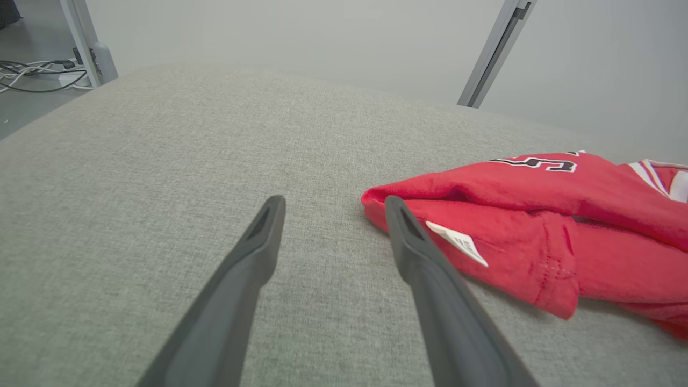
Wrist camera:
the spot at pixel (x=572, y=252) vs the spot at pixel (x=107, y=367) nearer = the spot at pixel (x=107, y=367)
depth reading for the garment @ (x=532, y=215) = 17cm
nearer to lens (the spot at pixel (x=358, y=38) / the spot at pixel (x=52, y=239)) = the spot at pixel (x=52, y=239)
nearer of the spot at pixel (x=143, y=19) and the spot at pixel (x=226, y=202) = the spot at pixel (x=226, y=202)
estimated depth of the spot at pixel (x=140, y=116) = 25cm
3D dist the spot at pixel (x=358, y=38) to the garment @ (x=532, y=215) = 59cm
